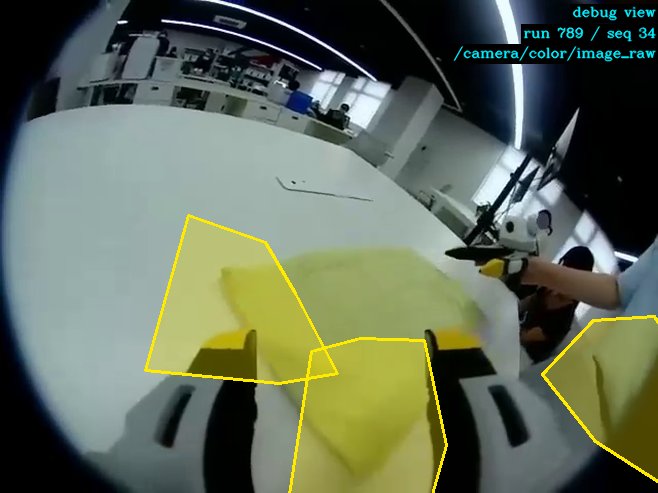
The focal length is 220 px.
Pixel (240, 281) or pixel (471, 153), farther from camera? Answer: pixel (471, 153)
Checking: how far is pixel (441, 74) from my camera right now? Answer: around 265.0 centimetres
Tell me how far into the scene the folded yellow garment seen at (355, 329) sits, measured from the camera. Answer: around 19.8 centimetres
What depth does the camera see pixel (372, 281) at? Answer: around 27.2 centimetres
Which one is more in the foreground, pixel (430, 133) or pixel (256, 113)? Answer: pixel (256, 113)
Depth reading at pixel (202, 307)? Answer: around 14.4 centimetres
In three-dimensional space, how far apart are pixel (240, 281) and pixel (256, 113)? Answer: around 216.8 centimetres
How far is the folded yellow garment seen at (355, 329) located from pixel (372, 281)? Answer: around 8.6 centimetres
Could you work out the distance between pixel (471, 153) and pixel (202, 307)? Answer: around 520.8 centimetres
